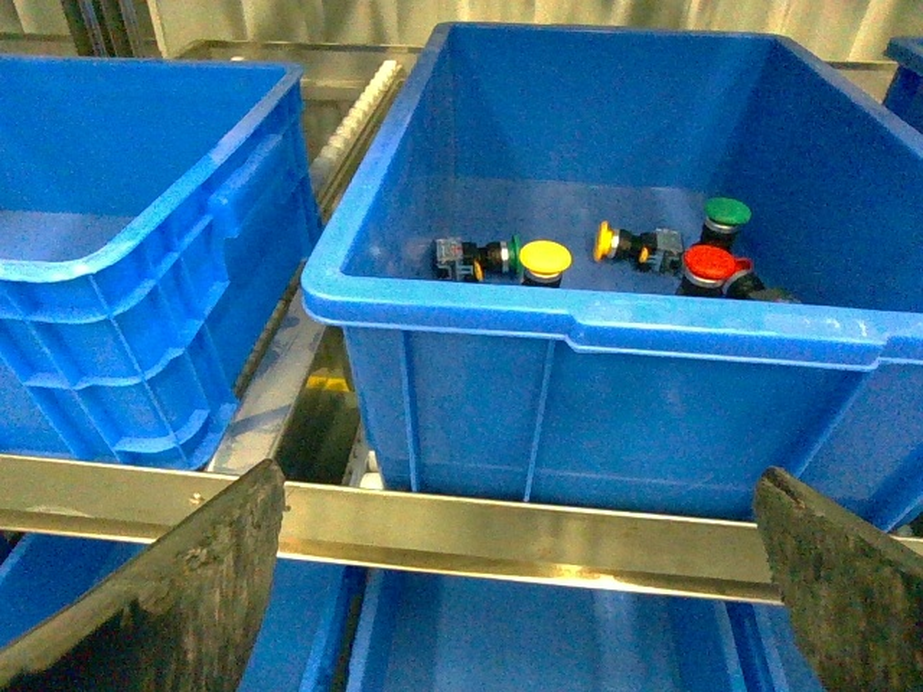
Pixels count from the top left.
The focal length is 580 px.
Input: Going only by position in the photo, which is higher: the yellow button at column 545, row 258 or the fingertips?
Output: The yellow button at column 545, row 258.
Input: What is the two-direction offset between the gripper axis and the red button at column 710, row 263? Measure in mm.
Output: Right by 199 millimetres and down by 103 millimetres.
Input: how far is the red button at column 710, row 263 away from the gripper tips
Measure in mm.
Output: 437 millimetres.
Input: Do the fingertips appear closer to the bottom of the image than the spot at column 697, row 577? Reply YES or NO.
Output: NO.
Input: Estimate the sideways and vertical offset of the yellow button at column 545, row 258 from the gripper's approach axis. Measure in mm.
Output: Right by 63 millimetres and down by 104 millimetres.
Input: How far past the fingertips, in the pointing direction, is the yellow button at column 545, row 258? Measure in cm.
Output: 38.4 centimetres.
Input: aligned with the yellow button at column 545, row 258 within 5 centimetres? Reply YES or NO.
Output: NO.
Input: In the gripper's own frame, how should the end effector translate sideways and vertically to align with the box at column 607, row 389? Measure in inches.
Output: Right by 2.3 inches and down by 3.0 inches.
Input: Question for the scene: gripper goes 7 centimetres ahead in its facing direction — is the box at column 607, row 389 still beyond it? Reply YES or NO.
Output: YES.
